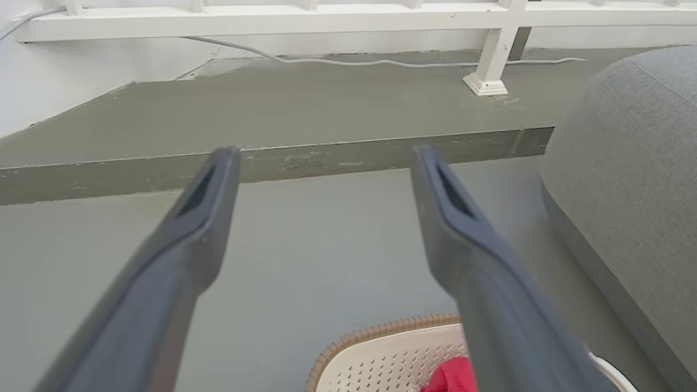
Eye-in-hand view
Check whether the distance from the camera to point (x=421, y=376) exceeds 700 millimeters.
no

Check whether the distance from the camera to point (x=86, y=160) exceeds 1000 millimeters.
no

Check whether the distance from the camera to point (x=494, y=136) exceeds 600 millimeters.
yes

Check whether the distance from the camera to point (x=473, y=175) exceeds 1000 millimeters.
no

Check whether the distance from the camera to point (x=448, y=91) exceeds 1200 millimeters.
no

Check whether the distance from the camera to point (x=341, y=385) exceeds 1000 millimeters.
no

